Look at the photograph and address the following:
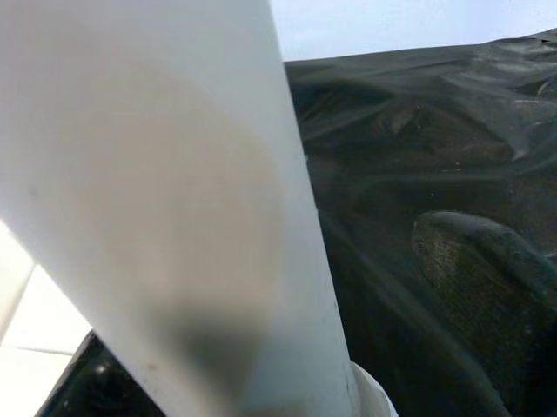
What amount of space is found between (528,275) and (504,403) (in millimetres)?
28

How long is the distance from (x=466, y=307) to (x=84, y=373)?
3.09 inches

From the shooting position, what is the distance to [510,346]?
0.068 metres

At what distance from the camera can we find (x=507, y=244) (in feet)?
0.237

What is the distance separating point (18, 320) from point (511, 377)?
350 mm

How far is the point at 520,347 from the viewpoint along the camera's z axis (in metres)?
0.066

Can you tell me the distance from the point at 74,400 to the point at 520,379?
0.082 meters

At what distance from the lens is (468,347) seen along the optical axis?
8.0cm

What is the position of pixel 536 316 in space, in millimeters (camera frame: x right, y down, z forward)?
(45, 20, 62)

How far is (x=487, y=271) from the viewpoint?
0.072 metres

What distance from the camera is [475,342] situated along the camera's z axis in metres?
0.077

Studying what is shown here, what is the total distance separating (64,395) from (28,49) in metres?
0.188

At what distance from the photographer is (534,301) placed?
0.203 ft

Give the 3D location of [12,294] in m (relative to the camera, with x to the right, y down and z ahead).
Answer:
(-0.240, 0.082, 0.316)

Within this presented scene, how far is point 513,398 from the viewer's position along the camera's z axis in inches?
2.72

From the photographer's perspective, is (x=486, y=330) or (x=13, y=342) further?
(x=13, y=342)

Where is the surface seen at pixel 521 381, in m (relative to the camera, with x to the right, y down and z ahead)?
(0.046, 0.034, 0.067)

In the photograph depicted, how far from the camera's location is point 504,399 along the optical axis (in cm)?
7.1
